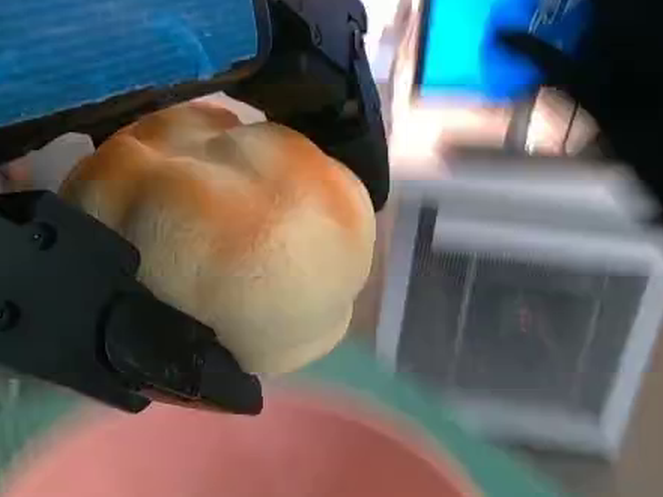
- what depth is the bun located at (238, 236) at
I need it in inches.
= 4.3
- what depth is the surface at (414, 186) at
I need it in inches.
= 40.1
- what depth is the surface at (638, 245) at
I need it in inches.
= 39.7
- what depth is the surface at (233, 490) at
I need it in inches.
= 11.3
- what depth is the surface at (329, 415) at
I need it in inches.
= 11.6
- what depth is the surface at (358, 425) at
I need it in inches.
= 11.4
